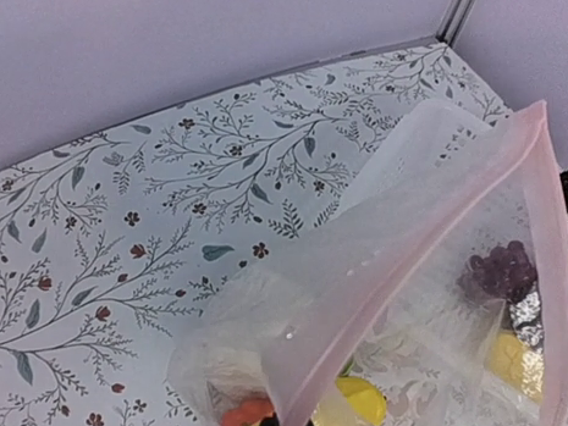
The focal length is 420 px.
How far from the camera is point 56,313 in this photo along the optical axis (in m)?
0.362

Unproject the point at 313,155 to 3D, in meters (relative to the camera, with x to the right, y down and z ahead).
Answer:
(0.035, -0.069, 0.499)

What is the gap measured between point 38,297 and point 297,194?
302mm

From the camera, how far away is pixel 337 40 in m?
0.603

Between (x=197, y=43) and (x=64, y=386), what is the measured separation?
40.9 centimetres

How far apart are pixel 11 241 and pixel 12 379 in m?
0.153

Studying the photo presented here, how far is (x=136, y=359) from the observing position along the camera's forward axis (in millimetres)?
352

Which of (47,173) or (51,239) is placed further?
(47,173)

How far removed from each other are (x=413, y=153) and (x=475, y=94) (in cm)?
28.7

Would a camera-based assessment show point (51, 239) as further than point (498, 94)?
No

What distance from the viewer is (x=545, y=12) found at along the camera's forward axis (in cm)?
52.8

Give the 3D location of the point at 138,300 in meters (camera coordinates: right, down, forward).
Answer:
(-0.141, 0.085, 0.382)

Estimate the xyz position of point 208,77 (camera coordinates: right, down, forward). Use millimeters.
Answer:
(-101, -181, 531)

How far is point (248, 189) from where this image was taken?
0.463 metres

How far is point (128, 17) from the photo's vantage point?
0.397m

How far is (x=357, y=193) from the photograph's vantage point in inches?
13.80

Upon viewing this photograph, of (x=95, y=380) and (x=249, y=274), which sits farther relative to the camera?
(x=249, y=274)

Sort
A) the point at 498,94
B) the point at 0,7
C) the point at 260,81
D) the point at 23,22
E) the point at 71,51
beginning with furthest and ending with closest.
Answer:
the point at 498,94
the point at 260,81
the point at 71,51
the point at 23,22
the point at 0,7

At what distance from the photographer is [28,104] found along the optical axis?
15.94 inches

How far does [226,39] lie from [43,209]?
0.303 metres

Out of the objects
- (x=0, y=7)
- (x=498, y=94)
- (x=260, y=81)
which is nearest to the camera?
(x=0, y=7)

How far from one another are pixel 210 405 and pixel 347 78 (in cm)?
47.0

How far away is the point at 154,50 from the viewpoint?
0.451 meters
